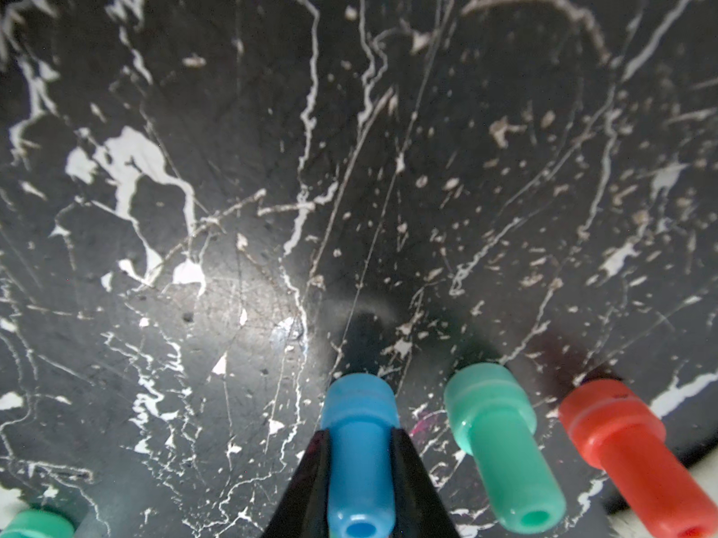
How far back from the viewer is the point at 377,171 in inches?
3.00

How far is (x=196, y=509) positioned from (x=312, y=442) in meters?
0.099

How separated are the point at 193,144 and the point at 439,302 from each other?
0.253ft

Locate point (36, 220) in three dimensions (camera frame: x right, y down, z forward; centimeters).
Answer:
(-8.5, -1.2, 8.1)

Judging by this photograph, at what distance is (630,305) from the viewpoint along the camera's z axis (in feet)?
0.309

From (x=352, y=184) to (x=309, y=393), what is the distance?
0.233 feet

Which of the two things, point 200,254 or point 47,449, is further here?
point 47,449

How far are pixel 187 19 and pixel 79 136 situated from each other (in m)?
0.037

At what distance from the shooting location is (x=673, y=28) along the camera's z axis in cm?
6.5

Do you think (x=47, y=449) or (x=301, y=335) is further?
(x=47, y=449)

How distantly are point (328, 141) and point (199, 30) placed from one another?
3.3 centimetres

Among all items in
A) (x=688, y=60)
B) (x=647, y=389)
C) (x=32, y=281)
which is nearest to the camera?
(x=688, y=60)

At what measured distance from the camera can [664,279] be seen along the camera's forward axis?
9.0cm

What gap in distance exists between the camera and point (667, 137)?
0.241 ft

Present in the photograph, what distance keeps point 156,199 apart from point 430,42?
7.4cm

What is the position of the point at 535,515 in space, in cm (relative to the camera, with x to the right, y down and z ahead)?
(4.7, 6.1, 7.9)

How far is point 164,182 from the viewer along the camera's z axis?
7.7 cm

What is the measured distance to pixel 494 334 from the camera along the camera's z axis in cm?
9.8

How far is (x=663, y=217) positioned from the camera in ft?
0.270

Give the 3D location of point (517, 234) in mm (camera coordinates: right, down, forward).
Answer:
(44, -9, 84)

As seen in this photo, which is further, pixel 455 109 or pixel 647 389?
pixel 647 389

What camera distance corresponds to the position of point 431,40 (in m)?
0.065

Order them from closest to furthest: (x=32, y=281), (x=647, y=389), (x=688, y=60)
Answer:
(x=688, y=60)
(x=32, y=281)
(x=647, y=389)
